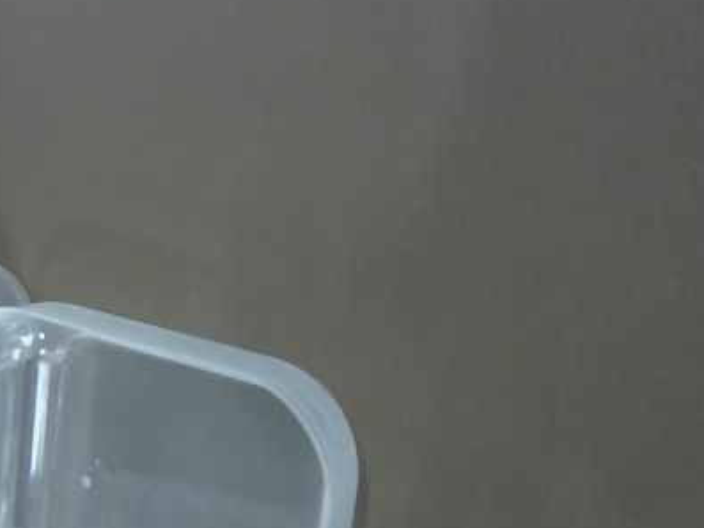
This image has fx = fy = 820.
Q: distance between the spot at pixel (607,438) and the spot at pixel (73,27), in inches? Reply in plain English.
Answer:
I get 6.2 inches.
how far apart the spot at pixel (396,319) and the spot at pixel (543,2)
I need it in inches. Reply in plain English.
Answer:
Looks like 2.7 inches.
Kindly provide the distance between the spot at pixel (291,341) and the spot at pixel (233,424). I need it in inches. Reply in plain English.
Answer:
They're about 1.0 inches apart.
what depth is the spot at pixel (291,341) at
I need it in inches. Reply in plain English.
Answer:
Looks like 7.3 inches.
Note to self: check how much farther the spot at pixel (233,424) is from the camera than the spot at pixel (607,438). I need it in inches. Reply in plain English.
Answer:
Approximately 1.3 inches.
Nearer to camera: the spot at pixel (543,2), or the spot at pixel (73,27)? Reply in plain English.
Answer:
The spot at pixel (543,2).
